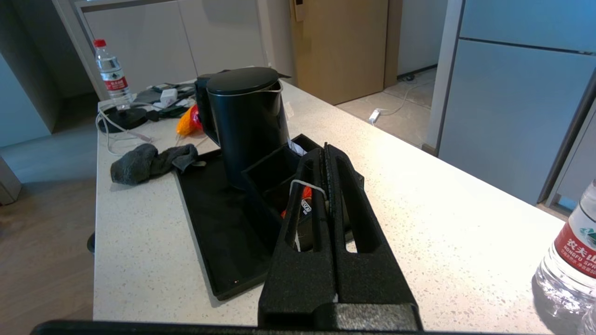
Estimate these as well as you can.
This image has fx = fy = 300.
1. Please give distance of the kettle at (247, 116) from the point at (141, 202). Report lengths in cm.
~27.2 cm
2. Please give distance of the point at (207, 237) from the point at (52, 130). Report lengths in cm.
~350.5 cm
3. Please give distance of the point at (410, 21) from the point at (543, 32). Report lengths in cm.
~183.0 cm
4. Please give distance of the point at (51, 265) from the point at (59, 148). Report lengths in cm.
~161.6 cm
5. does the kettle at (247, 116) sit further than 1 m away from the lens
nope
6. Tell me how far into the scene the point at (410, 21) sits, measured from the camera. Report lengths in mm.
~2735 mm
